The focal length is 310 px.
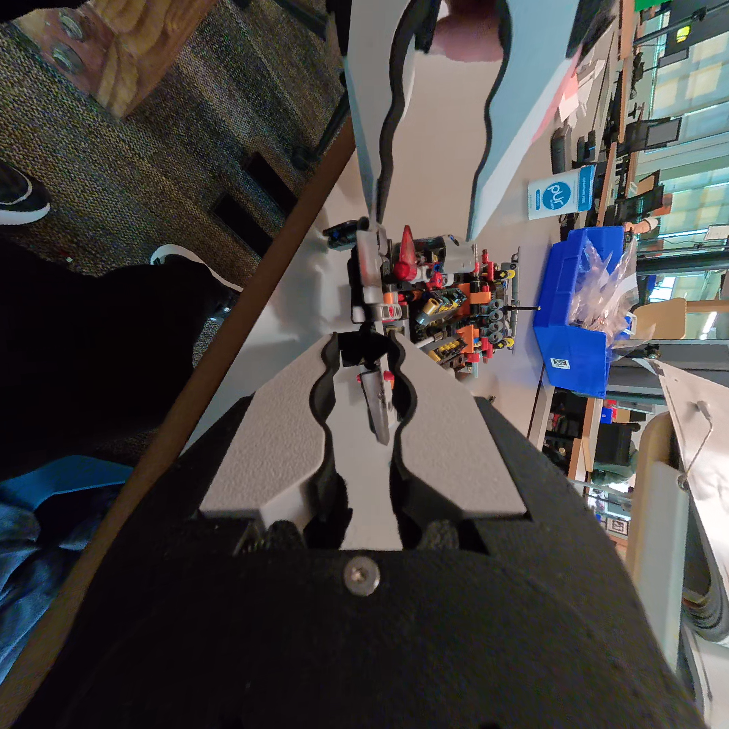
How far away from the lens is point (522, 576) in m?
0.05

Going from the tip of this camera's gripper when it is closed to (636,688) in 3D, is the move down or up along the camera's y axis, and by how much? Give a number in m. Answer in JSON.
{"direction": "down", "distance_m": 0.056}

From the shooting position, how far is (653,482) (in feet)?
0.92

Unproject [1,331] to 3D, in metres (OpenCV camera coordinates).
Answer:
(-0.235, -0.022, 0.198)

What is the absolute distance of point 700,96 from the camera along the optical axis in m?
4.61

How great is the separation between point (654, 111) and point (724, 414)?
726.1 cm

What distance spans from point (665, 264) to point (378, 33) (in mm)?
1141

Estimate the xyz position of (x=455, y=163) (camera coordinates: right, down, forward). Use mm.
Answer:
(79, -176, 268)

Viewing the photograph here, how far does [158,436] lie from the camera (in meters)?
0.14

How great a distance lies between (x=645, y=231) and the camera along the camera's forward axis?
15.615 feet

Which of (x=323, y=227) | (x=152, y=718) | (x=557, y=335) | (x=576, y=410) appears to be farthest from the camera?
(x=576, y=410)

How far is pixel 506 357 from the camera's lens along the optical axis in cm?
43.6

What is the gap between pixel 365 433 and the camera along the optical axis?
21.1 centimetres

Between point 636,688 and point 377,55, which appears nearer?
point 636,688

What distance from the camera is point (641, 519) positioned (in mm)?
276

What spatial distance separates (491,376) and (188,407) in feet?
1.17

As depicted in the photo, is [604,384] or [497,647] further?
[604,384]

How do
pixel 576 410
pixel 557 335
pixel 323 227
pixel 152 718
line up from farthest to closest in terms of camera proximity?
pixel 576 410
pixel 557 335
pixel 323 227
pixel 152 718

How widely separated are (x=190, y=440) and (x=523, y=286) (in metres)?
0.49

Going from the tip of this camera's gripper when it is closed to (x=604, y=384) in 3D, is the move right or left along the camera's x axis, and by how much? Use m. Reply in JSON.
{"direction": "right", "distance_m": 0.472}

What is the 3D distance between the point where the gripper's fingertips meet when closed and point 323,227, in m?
0.07

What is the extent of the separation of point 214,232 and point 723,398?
101.9 cm

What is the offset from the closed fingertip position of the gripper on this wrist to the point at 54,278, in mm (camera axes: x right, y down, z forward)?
(-258, -57, 102)

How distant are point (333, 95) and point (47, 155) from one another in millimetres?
915

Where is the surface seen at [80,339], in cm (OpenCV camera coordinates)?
(-23.1, -2.1, 24.9)

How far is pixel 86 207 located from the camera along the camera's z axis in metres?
0.64

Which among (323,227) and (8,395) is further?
(8,395)
